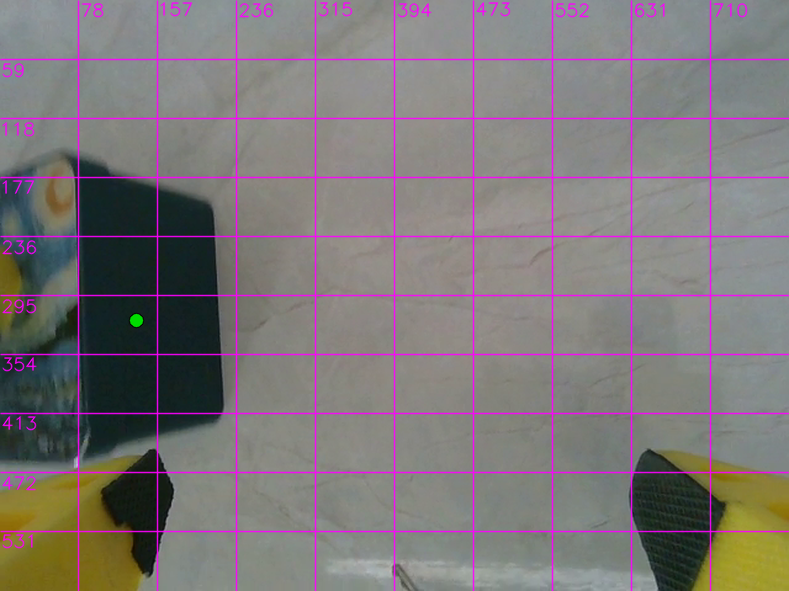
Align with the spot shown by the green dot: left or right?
left
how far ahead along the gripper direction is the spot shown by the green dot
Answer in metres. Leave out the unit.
0.116
